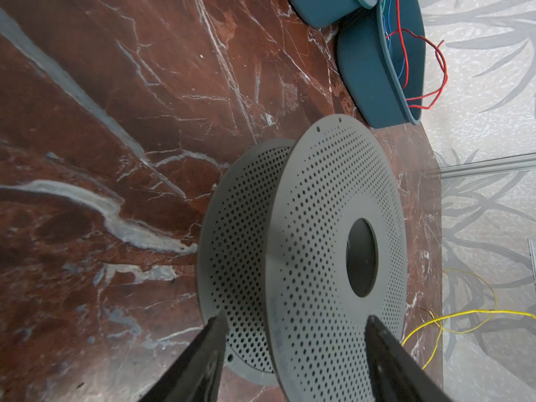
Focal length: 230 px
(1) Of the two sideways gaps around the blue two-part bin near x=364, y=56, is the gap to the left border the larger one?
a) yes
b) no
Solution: a)
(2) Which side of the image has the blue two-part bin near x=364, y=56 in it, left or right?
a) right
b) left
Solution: a)
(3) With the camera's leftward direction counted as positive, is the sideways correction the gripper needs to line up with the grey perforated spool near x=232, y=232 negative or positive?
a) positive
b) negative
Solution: a)
